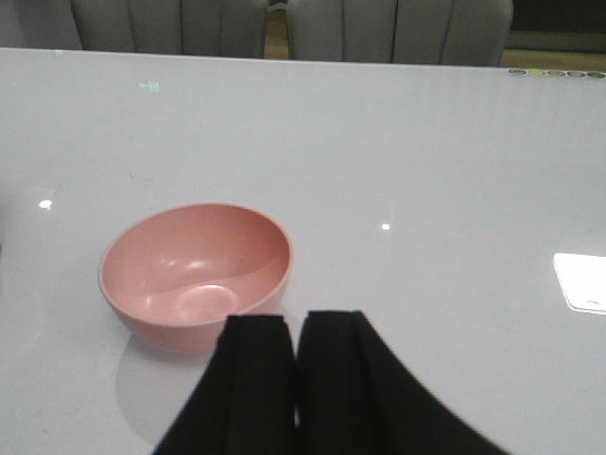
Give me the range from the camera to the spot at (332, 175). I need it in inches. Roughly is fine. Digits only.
23
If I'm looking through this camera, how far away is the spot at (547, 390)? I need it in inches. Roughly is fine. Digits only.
14
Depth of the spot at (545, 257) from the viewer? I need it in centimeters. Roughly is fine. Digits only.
47
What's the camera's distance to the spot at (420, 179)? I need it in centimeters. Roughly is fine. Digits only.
57
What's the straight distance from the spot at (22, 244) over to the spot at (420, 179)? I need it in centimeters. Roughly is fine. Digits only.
39
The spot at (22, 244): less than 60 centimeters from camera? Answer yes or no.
yes
